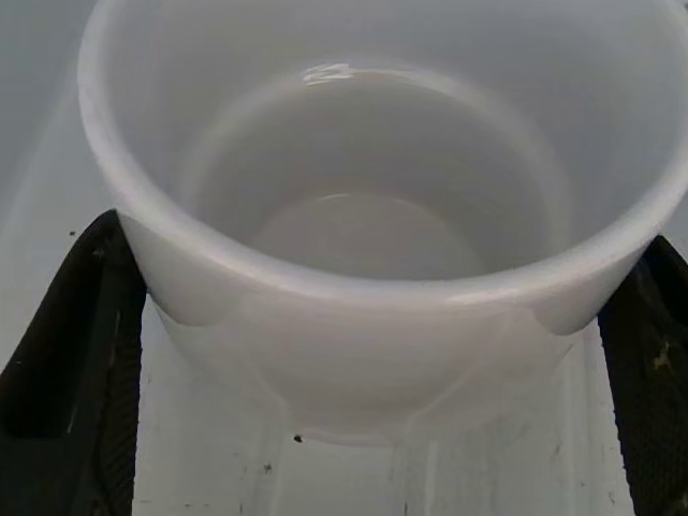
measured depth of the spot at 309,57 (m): 0.129
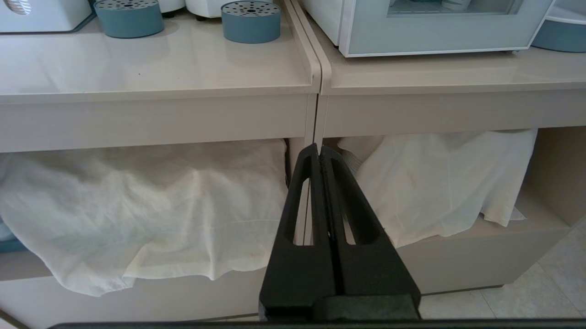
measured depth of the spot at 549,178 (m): 0.946
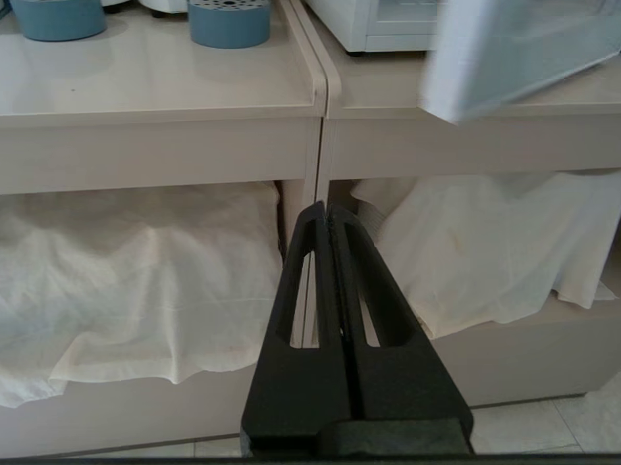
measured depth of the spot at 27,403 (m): 0.792
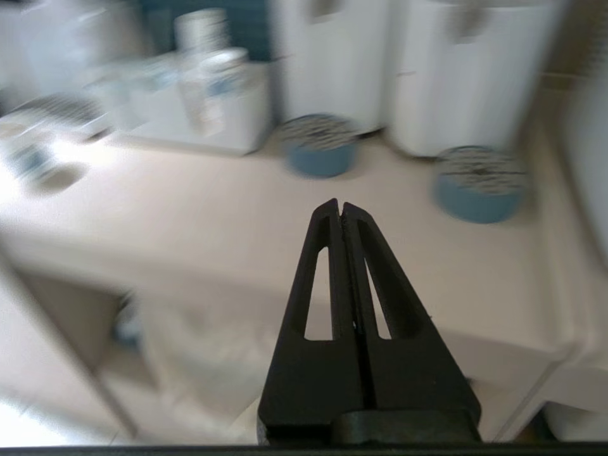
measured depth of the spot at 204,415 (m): 0.873
